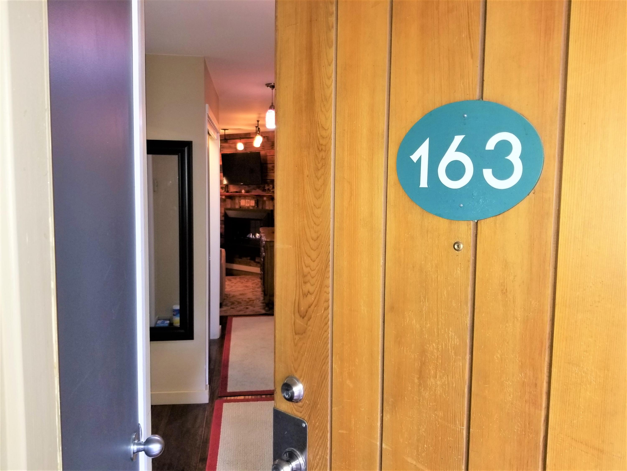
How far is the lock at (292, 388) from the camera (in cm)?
110.3
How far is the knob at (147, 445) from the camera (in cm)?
118.0
